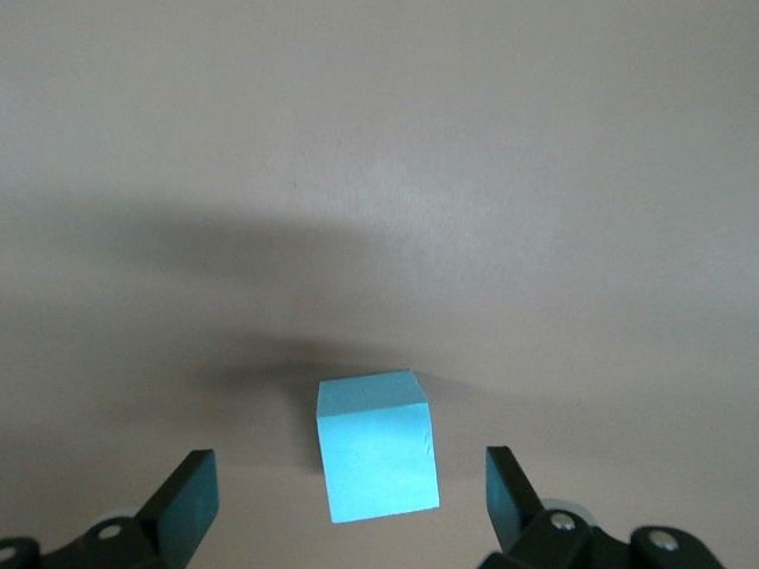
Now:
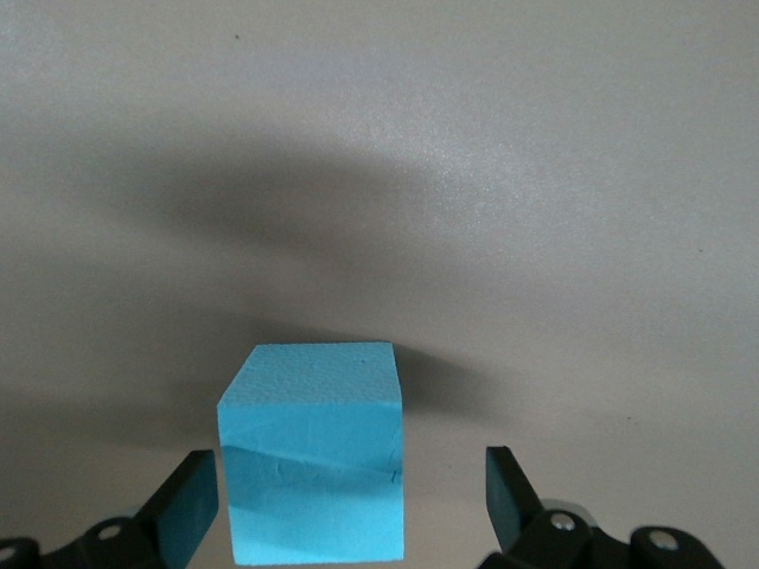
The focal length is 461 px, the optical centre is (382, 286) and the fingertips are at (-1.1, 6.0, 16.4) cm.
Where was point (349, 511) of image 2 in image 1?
[400, 478]
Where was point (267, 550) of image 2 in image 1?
[352, 511]
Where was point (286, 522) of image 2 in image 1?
[362, 490]
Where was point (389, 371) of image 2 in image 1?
[415, 387]
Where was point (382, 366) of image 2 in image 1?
[410, 385]
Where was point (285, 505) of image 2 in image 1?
[359, 479]
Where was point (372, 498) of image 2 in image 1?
[414, 467]
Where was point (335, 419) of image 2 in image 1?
[385, 419]
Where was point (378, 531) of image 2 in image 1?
[421, 489]
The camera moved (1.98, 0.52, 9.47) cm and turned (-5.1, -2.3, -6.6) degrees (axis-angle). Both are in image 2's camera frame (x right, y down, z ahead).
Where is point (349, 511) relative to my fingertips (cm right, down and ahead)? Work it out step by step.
Same point in image 1: (400, 478)
Lens distortion: small
With the camera's turn undone = (400, 478) rotated by (5.1, 2.3, 6.6) degrees = (398, 434)
Disparity in y = 434 - 511 = -77 px
Pixels from centre = 434 - 286 = 148 px
Depth = (focal length * move down - pixels from centre * move ahead) / disparity = (461 * 0.52 - 148 * 9.47) / (-77) = (239.72 - 1401.56) / (-77) = -1161.84 / (-77) = 15.1 cm
Right of the camera = (x - centre x) * depth / focal length = (349 - 382) * 15.1 / 461 = -1.1 cm
Down from the camera = (y - centre y) * depth / focal length = (511 - 286) * 15.1 / 461 = 7.4 cm
Offset = (right, down, depth) - fingertips = (-1.1, 7.4, 15.1) - (-1.1, 6.0, 16.4) = (0.0, 1.4, -1.3) cm
Between the fingers? maybe
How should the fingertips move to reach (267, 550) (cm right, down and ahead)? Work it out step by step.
Same point in image 1: (352, 511)
Lens distortion: small
With the camera's turn undone = (352, 511) rotated by (5.1, 2.3, 6.6) degrees = (349, 458)
Disparity in y = 458 - 550 = -92 px
Pixels from centre = 458 - 286 = 172 px
Depth = (focal length * move down - pixels from centre * move ahead) / disparity = (461 * 0.52 - 172 * 9.47) / (-92) = (239.72 - 1628.84) / (-92) = -1389.12 / (-92) = 15.1 cm
Right of the camera ~ -3.8 cm
Down from the camera ~ 8.8 cm
Offset = (right, down, depth) - fingertips = (-3.8, 8.8, 15.1) - (-1.1, 6.0, 16.4) = (-2.7, 2.8, -1.3) cm
Between the fingers? no
